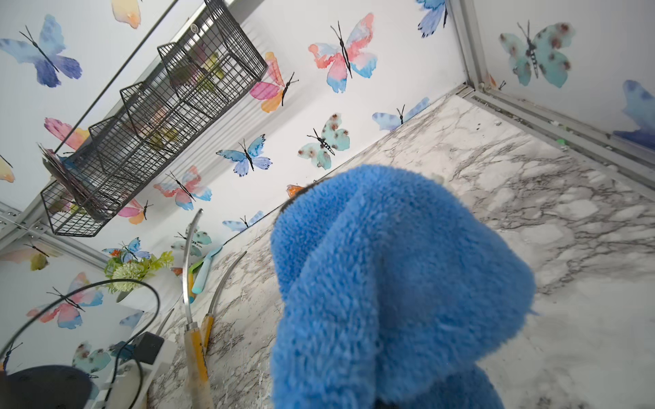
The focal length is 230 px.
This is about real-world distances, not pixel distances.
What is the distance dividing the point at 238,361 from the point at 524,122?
0.602 m

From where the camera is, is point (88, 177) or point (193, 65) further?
point (88, 177)

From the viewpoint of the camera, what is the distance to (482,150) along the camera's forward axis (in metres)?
0.362

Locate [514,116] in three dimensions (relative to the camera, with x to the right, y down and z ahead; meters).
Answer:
(0.319, -0.139, 0.393)

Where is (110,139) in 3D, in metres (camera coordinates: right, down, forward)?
(-0.503, -0.136, 0.525)

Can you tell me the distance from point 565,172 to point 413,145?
0.241m

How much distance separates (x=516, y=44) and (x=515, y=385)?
1.536 ft

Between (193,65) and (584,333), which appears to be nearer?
(584,333)

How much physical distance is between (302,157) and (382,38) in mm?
319

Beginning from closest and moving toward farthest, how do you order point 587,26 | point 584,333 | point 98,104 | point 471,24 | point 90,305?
1. point 584,333
2. point 587,26
3. point 471,24
4. point 98,104
5. point 90,305

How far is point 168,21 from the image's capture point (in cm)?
44.4

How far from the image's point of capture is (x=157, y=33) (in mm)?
454

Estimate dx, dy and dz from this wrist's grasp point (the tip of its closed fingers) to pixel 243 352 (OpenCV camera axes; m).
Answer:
(-0.149, 0.190, 0.300)

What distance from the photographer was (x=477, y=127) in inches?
15.74

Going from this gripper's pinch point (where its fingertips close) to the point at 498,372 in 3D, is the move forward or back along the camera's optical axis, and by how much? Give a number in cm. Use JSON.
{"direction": "forward", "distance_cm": 10.8}

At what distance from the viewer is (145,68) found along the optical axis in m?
0.485

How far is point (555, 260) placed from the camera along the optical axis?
22.8cm

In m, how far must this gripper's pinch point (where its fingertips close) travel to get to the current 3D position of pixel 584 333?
0.235

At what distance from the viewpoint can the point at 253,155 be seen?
624mm

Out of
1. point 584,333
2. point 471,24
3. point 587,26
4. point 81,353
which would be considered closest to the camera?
point 584,333

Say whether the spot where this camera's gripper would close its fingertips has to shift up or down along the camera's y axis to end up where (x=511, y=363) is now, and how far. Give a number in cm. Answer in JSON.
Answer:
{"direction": "down", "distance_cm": 8.2}

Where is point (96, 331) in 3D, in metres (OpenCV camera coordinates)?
(-0.712, 0.366, 0.697)

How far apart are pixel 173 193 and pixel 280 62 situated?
470mm

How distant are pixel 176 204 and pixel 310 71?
53.7cm

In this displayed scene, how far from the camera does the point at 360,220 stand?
0.066 meters

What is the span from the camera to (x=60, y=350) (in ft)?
2.047
